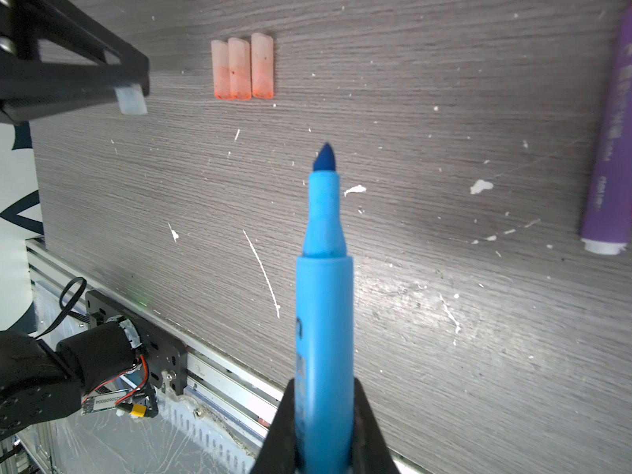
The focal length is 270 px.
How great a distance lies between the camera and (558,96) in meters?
0.12

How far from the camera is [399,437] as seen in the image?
0.650 ft

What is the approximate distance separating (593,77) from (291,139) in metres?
0.17

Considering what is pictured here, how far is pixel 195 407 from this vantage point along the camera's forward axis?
0.31 metres

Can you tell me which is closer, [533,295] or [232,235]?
[533,295]

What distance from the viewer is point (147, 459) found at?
392mm

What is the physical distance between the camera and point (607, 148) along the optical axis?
112mm

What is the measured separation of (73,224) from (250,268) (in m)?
0.34

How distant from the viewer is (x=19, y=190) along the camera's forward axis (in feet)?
1.58

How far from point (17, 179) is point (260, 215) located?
1.744ft

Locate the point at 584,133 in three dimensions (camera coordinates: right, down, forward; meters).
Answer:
(0.130, -0.047, 0.122)

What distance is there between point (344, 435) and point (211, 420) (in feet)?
1.01

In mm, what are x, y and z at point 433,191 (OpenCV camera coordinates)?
(72, -26, 159)

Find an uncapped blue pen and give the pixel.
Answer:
(324, 286)

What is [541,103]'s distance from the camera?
0.421ft

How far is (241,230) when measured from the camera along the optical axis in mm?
244

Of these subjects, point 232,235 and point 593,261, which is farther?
point 232,235

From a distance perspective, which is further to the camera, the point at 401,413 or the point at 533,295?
the point at 401,413
